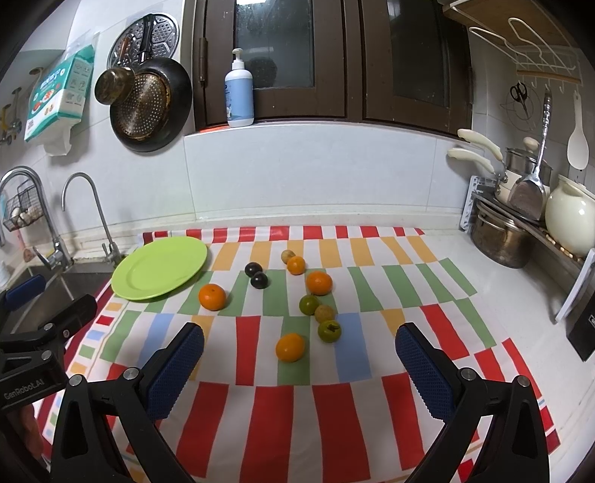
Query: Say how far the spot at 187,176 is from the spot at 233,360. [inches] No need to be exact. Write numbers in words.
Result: sixteen inches
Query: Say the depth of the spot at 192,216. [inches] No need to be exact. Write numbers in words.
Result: twenty inches
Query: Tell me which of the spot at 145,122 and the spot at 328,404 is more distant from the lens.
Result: the spot at 145,122
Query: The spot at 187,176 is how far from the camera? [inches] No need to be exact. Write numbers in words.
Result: nineteen inches
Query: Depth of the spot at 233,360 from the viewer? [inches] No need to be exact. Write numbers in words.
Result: ten inches
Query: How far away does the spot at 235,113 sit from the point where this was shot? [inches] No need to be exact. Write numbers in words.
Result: seventeen inches
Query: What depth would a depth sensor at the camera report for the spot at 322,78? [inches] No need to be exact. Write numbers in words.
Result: seventeen inches
